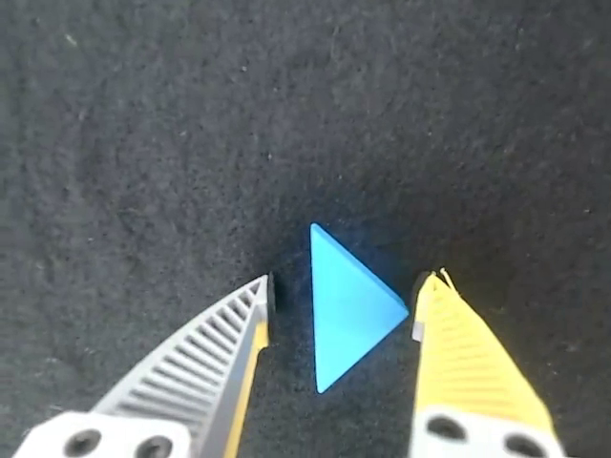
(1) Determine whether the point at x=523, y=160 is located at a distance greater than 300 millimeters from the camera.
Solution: Nope
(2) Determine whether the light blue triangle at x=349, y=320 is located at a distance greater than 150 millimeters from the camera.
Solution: Nope
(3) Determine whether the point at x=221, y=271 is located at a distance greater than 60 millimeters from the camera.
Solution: Yep
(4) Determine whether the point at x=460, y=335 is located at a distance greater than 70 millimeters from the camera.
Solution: Yep
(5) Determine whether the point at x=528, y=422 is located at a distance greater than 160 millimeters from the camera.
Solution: Nope
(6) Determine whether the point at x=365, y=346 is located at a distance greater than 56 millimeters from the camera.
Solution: Yep
